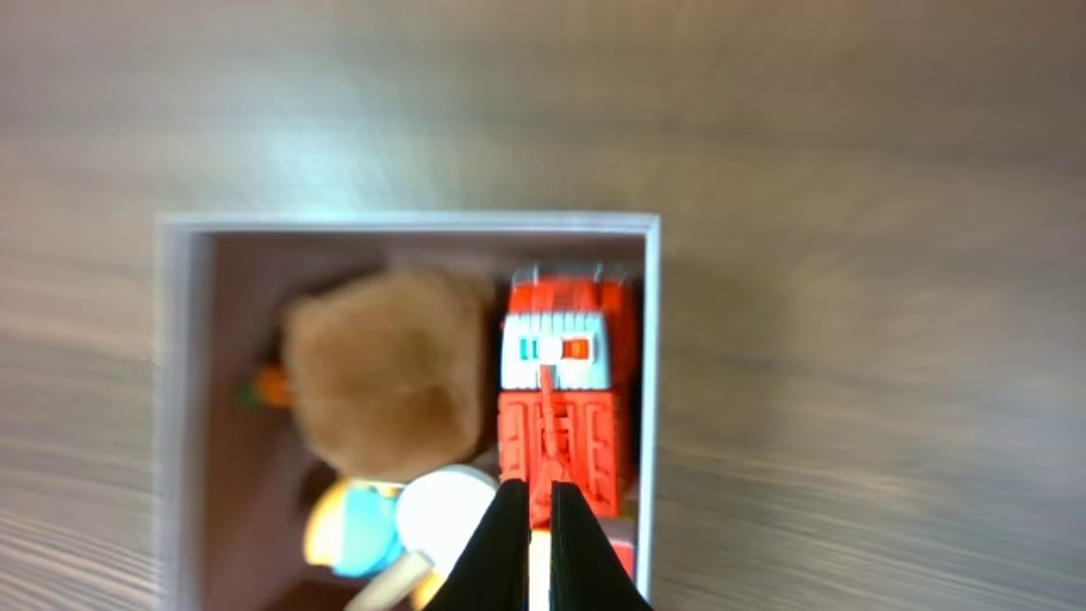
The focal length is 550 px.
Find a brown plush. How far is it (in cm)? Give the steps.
Location: (386, 341)
Edges: (388, 272), (388, 481)
Size in pixels = 481 - 272 = 209 px
True size ~ 8.7 cm
Depth = focal length * true size / size in pixels = 550 * 8.7 / 209 = 22.9 cm
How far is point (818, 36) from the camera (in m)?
0.26
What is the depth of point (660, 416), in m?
0.28
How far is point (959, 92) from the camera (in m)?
0.25
